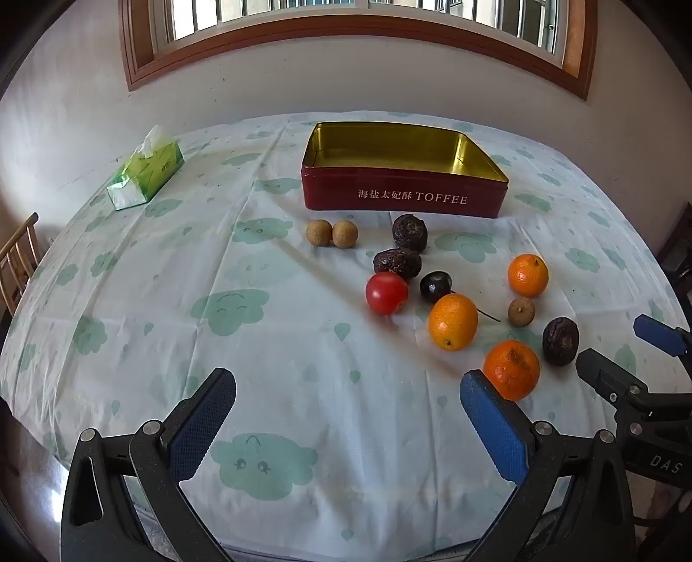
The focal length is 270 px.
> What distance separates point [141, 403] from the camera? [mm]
146 millimetres
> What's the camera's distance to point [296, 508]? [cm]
11.6 centimetres
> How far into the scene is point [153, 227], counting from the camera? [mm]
276 millimetres
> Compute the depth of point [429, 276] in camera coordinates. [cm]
20.1 centimetres
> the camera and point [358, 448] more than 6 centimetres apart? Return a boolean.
true
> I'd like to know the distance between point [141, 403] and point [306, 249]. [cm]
19.9 centimetres
